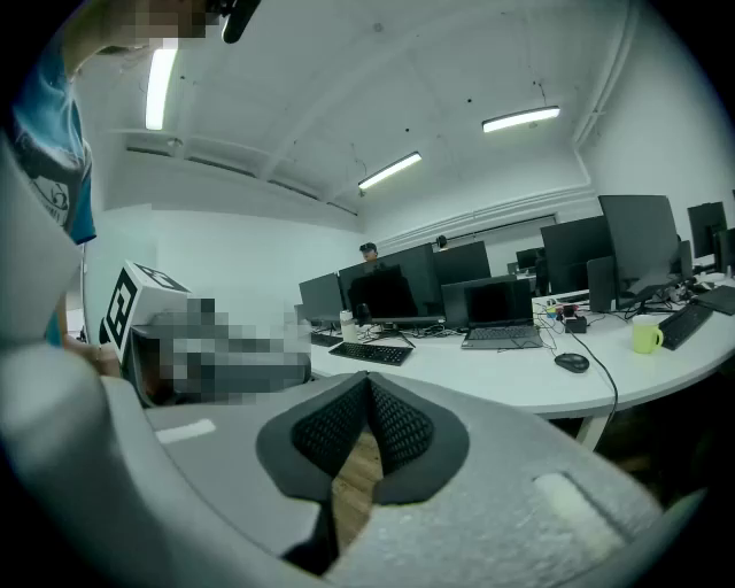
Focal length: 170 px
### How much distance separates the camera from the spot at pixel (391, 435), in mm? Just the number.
77

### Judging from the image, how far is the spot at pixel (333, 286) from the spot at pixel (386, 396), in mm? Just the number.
1117

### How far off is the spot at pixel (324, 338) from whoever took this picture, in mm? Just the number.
1149

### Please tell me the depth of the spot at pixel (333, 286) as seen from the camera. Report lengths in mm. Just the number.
1174

